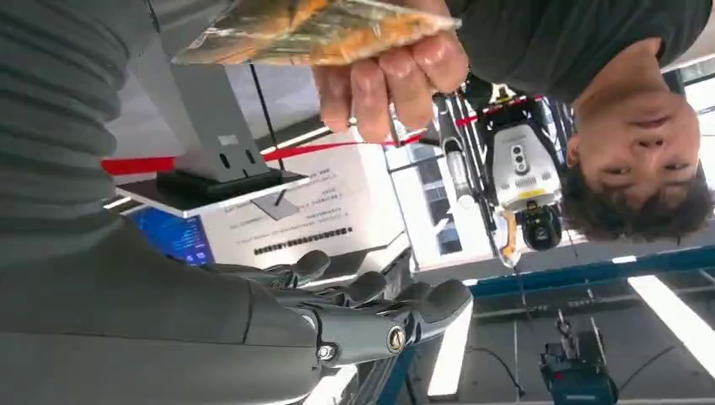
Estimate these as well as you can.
* **the surface at (156, 59) depth (from camera):** 105 cm
* **lens-to-surface at (546, 161) distance:** 162 cm
* **camera range to the surface at (556, 153):** 164 cm
* **measured distance the surface at (546, 161) to the surface at (556, 153):** 7 cm
* **camera depth of the surface at (443, 110):** 187 cm
* **straight-line distance the surface at (156, 59) to the surface at (443, 110):** 132 cm
